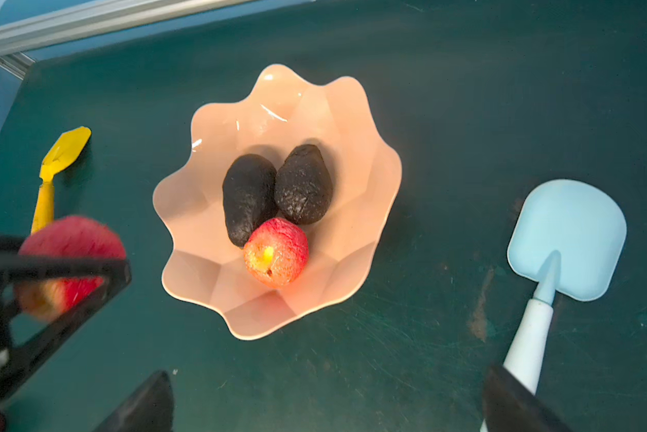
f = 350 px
Are the gripper's fingertips right or left of the avocado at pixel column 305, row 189 from this viewpoint?
=> right
To get the avocado onto the bowl at pixel column 291, row 111, is the required image direction down or up?
=> up
To avoid the bowl at pixel column 291, row 111, does the gripper go right or left?
=> right
Does a forward move of 23 inches leave the gripper's fingertips short of the avocado? (yes/no)
=> no
